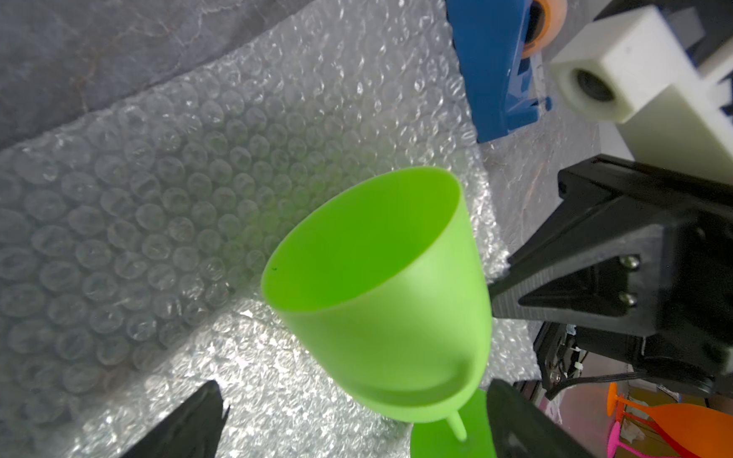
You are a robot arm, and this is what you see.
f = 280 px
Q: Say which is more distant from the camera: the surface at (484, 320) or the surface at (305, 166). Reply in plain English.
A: The surface at (305, 166).
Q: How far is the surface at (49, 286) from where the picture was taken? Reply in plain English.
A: The surface at (49, 286) sits about 85 mm away.
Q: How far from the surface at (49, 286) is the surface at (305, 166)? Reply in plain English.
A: The distance is about 102 mm.
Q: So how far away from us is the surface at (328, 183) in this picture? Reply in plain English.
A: 150 mm, roughly.
